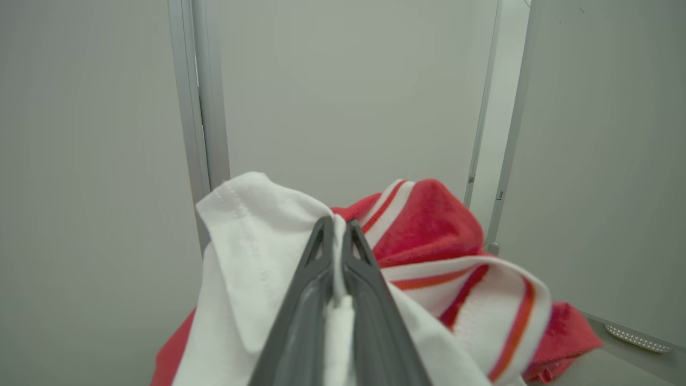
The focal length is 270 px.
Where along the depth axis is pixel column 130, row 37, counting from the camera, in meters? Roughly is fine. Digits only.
0.35
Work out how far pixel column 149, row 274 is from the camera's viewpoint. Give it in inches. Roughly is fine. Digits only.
18
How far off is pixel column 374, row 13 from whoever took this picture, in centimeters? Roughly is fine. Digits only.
60
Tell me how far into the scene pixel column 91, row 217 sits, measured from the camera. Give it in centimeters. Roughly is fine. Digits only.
37
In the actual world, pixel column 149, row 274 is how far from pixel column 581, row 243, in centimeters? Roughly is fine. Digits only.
118
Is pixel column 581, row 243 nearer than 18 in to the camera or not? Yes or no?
No.
